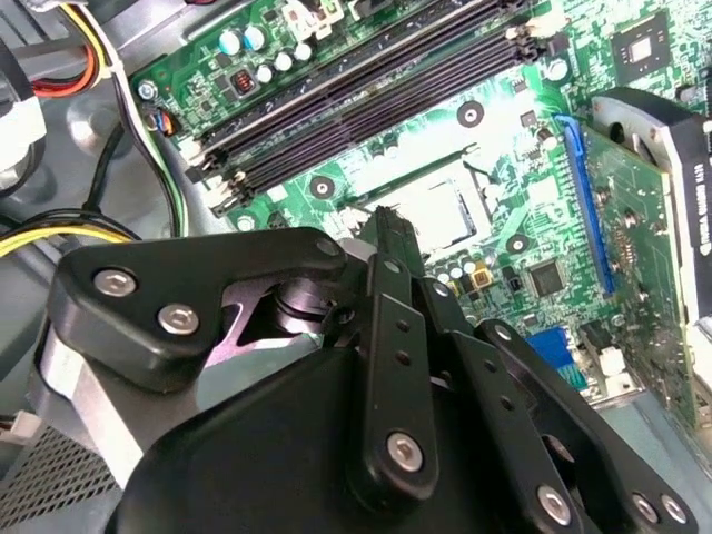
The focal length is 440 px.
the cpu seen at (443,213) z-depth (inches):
8.5
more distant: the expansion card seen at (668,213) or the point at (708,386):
point at (708,386)
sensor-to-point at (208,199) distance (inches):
7.7
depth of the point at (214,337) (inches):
2.9
